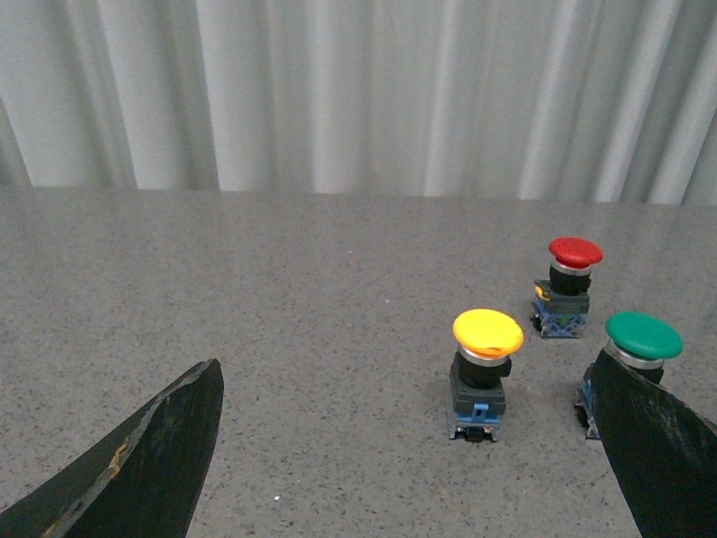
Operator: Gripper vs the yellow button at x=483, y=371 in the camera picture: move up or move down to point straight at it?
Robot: down
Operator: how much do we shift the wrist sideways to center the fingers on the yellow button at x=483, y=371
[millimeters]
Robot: 61 mm to the right
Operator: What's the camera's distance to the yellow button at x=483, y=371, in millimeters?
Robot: approx. 249 mm
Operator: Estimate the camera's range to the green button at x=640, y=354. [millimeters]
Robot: approx. 237 mm
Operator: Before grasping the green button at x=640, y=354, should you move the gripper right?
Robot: yep
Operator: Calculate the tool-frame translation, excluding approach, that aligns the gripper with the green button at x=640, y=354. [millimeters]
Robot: 142 mm to the right / 86 mm down
